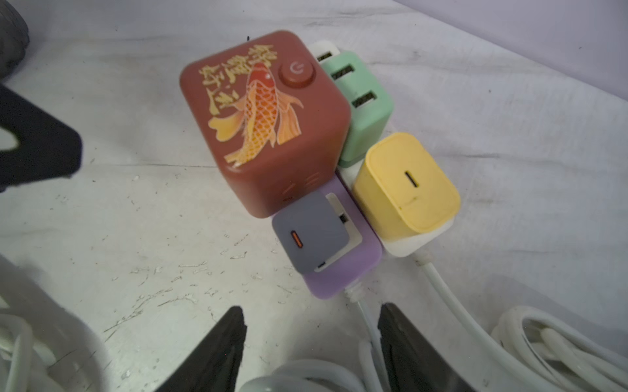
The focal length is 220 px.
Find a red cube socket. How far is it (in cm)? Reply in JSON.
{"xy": [271, 110], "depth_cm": 8.6}
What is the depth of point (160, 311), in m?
0.15
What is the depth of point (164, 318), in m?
0.15
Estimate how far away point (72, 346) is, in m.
0.14
